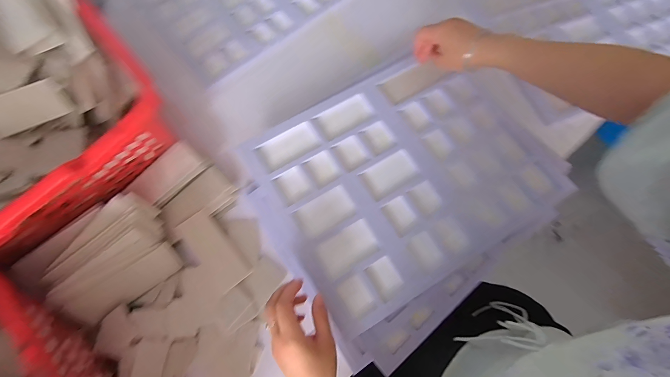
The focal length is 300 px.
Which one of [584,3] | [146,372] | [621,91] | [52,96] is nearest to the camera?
[621,91]

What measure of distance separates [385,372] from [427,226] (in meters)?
0.217

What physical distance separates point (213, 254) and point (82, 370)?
0.205 m

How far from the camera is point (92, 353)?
40.9 centimetres

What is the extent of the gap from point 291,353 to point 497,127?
1.552 feet

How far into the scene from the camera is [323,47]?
642 mm

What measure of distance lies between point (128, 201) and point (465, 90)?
58.1cm

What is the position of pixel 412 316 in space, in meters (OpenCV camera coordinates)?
(0.116, 0.190, 0.447)

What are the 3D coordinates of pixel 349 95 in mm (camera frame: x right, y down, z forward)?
(27, -167, 538)

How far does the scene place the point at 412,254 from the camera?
0.451 metres

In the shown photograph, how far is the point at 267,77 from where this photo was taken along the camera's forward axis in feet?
2.139

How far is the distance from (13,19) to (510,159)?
78.3 centimetres

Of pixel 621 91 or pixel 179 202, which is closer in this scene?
pixel 621 91

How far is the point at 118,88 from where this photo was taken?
52.6cm

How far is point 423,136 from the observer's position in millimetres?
507

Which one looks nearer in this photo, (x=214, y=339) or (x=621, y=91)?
(x=621, y=91)

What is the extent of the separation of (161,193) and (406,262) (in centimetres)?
40.9

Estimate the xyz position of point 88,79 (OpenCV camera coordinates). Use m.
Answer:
(-0.408, -0.181, 0.498)

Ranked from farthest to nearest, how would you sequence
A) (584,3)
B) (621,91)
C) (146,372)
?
(584,3) > (146,372) > (621,91)

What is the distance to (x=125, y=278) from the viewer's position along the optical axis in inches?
17.70

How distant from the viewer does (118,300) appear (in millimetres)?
447

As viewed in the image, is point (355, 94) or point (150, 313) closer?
point (150, 313)

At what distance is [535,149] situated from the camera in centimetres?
50.8
